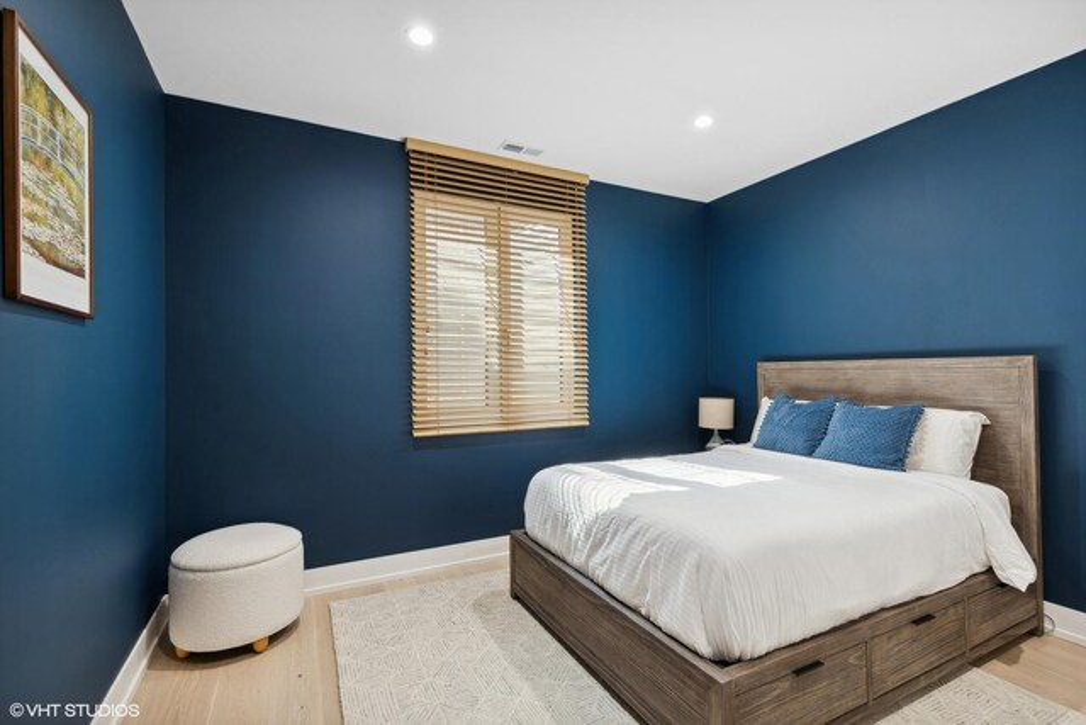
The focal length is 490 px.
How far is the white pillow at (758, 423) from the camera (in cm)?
363.0
